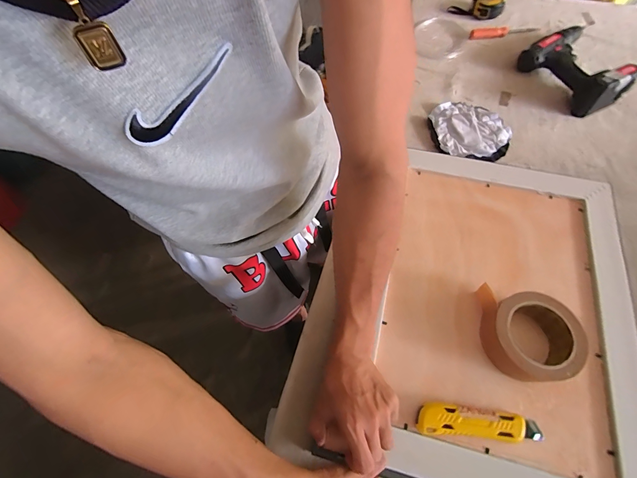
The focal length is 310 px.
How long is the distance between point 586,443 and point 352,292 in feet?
1.152

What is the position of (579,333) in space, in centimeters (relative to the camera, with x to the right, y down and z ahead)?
(32.3, 11.7, 38.6)

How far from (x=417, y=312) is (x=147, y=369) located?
34.9 centimetres

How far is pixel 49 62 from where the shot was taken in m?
0.137

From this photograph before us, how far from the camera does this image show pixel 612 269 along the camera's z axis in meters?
0.469

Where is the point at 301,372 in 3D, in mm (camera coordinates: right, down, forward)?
(-24, 190, 445)

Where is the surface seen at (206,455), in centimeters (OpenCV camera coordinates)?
(-9.6, 18.6, 26.8)

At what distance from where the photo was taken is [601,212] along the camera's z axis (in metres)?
0.515

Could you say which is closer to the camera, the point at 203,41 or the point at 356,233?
the point at 203,41

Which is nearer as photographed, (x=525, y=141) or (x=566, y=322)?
(x=566, y=322)

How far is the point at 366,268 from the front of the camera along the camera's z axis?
0.321 m

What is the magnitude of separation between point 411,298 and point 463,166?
276 mm

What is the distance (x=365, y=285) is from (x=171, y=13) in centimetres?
27.0

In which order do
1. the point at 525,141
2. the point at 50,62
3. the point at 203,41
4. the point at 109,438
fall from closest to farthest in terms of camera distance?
the point at 50,62, the point at 203,41, the point at 109,438, the point at 525,141

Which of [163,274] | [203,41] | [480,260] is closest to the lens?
[203,41]

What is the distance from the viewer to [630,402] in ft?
1.287

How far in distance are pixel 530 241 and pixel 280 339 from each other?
91.1 centimetres

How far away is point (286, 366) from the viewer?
113.2 centimetres

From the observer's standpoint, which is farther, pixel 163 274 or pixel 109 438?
pixel 163 274

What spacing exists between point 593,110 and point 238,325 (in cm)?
134.5

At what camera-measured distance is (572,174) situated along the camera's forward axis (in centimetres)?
57.7

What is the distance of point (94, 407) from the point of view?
22.4 cm

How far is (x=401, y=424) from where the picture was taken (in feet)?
1.296
